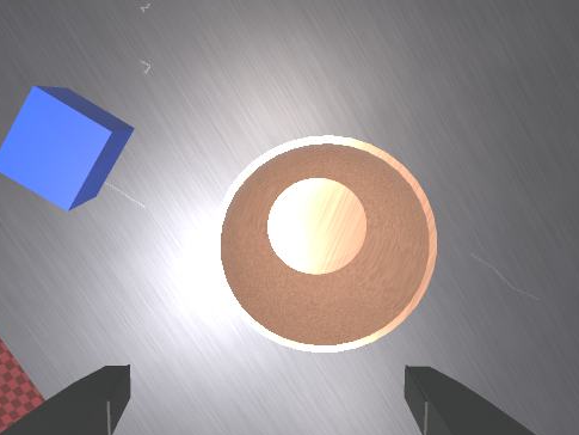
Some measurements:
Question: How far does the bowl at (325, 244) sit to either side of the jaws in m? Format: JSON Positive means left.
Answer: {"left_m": -0.027}

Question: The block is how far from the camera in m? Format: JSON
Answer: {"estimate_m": 0.176}

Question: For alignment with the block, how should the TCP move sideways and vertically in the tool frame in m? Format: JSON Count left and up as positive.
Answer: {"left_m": 0.083, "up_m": 0.065}

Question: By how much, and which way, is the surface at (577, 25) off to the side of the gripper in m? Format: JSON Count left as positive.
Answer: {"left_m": -0.140}

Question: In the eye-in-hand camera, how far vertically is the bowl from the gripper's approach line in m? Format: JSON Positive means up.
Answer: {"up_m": 0.017}

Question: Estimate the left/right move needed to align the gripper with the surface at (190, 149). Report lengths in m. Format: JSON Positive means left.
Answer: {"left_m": 0.037}

